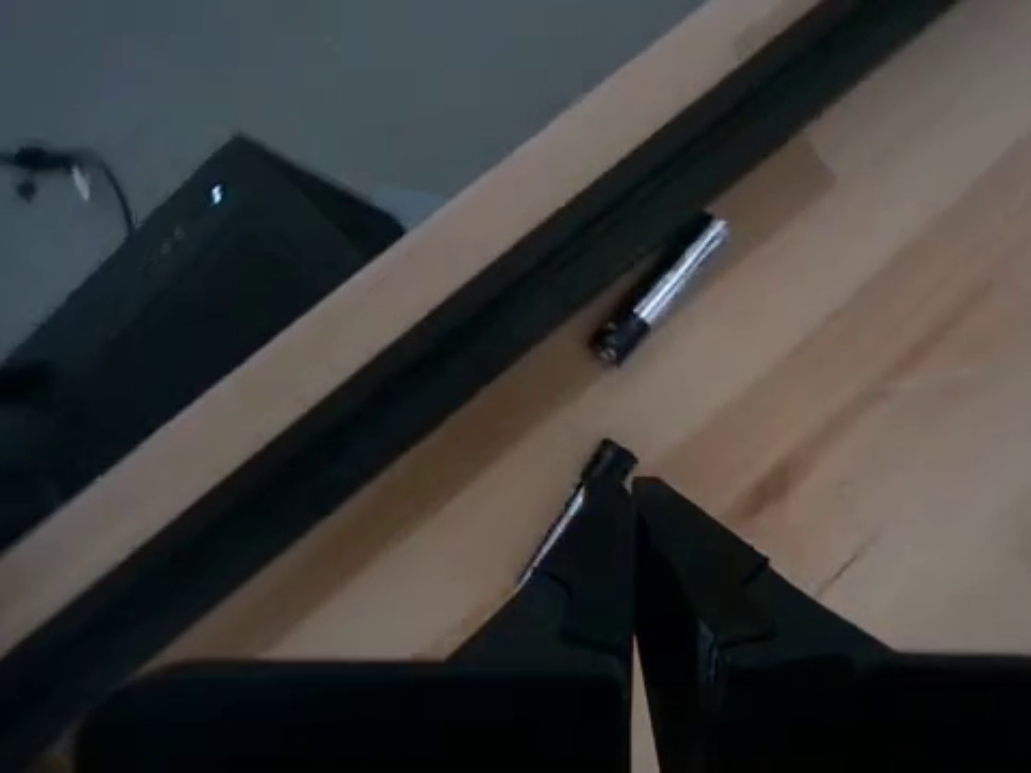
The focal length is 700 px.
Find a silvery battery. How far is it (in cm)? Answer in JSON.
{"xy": [660, 284], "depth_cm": 16.9}
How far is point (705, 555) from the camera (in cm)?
7.7
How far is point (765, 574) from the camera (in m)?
0.072
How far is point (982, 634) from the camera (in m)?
0.176
